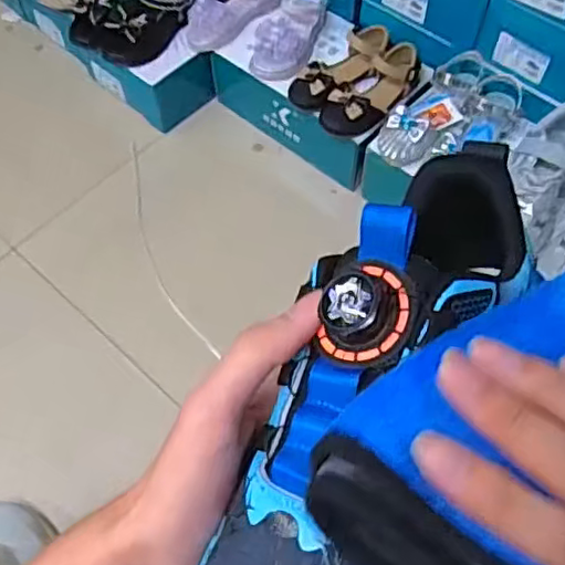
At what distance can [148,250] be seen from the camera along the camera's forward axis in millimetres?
1063

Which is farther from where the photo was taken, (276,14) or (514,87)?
(276,14)

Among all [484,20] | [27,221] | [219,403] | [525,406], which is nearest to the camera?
[525,406]

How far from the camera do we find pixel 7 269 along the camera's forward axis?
41.63 inches

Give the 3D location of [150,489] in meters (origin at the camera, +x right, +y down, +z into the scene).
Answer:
(-0.050, 0.078, 0.254)

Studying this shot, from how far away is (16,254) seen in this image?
1067 millimetres

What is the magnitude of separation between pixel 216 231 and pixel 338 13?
16.60 inches

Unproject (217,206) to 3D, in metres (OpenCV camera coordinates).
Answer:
(-0.108, -0.126, 1.111)

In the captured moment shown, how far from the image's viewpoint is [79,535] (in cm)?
26.1

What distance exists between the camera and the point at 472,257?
0.972ft

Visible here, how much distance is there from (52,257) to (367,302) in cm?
91.0

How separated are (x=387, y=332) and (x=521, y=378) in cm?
5.4

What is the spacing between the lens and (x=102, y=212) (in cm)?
109.7

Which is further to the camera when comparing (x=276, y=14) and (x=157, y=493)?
(x=276, y=14)

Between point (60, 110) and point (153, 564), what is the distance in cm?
97.7

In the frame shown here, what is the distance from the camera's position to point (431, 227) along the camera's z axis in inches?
12.21

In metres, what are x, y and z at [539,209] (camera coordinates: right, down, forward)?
(0.330, -0.094, 0.873)

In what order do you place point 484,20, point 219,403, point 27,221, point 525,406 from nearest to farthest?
point 525,406
point 219,403
point 484,20
point 27,221

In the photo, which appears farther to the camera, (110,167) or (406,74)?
(110,167)

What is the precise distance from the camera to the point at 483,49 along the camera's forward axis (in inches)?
39.57

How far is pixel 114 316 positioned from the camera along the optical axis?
1036 mm

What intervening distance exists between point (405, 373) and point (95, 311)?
0.889 metres

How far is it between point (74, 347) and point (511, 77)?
2.502 feet
